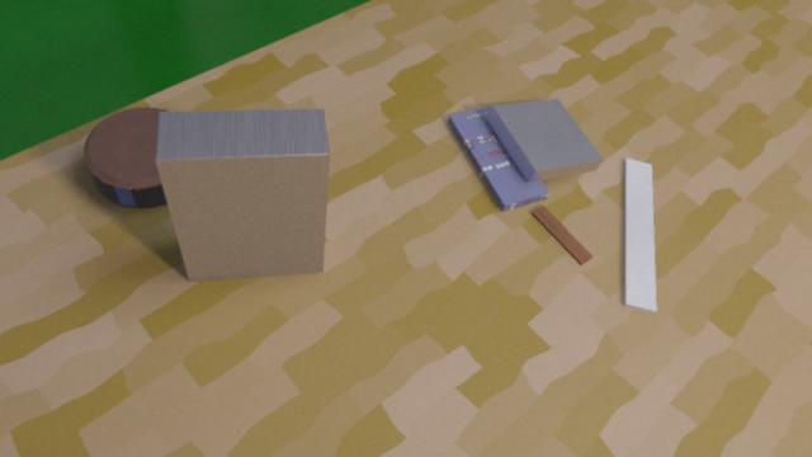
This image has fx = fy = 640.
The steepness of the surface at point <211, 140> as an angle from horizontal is 0°.
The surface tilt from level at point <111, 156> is 0°.
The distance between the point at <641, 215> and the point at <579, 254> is 8 centimeters.
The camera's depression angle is 54°.
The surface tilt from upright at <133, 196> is 0°.
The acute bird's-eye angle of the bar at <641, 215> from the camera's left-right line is 78°.
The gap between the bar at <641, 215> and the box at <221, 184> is 24 centimeters.
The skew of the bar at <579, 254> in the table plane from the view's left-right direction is 53°.
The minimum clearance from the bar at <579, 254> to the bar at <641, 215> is 3 centimeters.
